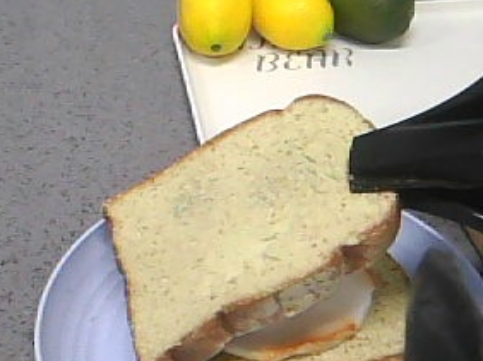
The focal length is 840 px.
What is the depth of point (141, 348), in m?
0.37
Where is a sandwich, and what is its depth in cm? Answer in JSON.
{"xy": [269, 291], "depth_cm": 36.4}
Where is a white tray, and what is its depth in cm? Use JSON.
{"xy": [447, 47], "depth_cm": 69.6}
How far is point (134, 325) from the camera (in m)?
0.38
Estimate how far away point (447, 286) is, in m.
0.11
